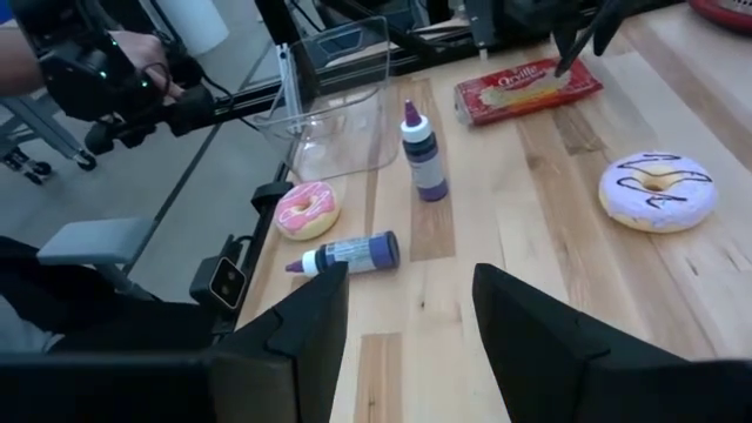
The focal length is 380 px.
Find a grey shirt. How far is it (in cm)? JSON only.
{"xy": [25, 338], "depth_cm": 70.4}
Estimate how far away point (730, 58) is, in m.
0.444
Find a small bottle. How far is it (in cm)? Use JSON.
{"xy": [418, 136], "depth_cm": 37.5}
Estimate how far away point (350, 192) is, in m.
0.490
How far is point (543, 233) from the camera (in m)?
0.359
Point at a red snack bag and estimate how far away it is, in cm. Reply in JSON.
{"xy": [521, 89], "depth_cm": 50.5}
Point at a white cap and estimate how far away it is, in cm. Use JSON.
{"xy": [309, 256], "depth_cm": 38.8}
